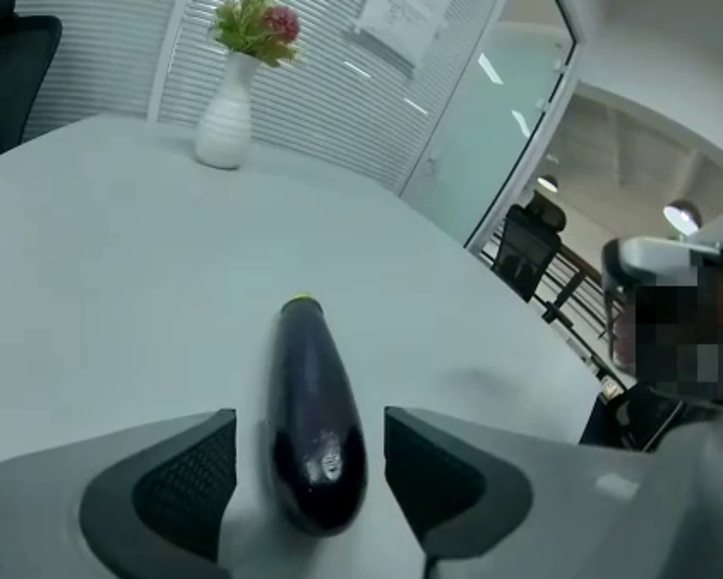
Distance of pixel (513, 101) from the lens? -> ~133.4 cm
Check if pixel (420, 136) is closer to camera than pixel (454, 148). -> Yes
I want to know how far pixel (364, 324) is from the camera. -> ~23.8 cm
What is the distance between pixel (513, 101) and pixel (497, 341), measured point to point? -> ~177.7 cm
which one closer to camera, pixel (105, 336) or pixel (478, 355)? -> Pixel (105, 336)
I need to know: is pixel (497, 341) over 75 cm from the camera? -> No
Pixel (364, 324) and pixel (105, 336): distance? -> ~20.0 cm
